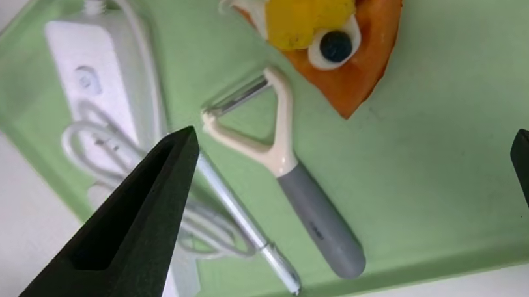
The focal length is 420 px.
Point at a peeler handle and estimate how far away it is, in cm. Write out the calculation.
Location: (323, 221)
Edge pixels: (290, 171), (358, 275)
Span in pixels = √((358 - 290)² + (275 - 171)²) = 124 px
Actual span ≈ 8.1 cm
Distance from the camera = focal length · actual span / span in pixels = 420 · 8.1 / 124 = 27.4 cm
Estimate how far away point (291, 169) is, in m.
0.256
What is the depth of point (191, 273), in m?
0.349
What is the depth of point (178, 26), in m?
0.244
